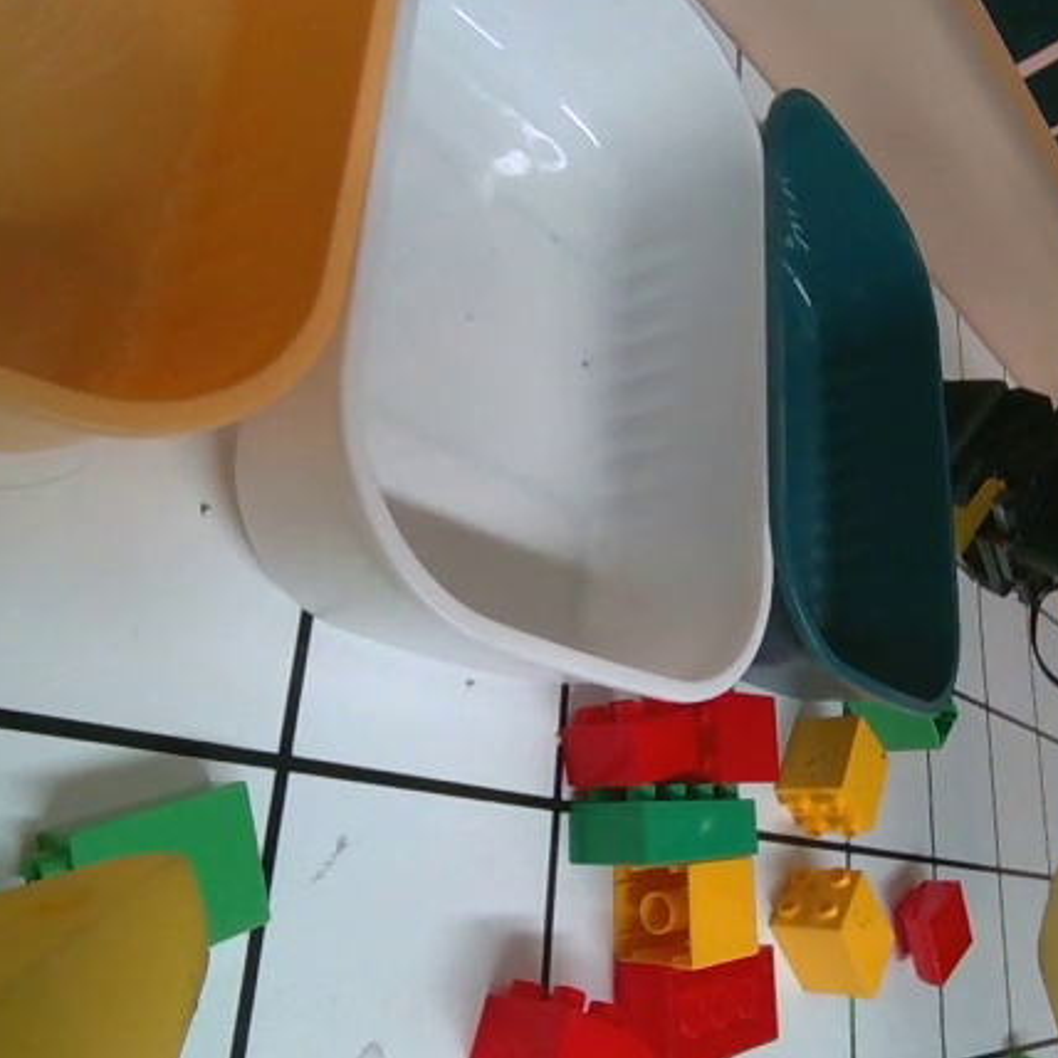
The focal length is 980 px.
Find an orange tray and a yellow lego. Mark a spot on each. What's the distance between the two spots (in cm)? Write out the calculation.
Orange tray: at (100, 154), depth ≈ 22.7 cm
Yellow lego: at (829, 920), depth ≈ 37.9 cm
Offset across the image ≈ 31.3 cm
Depth offset = 37.9 - 22.7 = 15.2 cm
Total distance = sqrt(offset across the image^2 + depth offset^2) = sqrt(31.3^2 + 15.2^2) = 34.8 cm
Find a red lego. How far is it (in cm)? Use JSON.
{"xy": [540, 1039], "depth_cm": 25.7}
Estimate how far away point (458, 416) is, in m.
0.30
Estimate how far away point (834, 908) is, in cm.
38.0
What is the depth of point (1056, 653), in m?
0.77
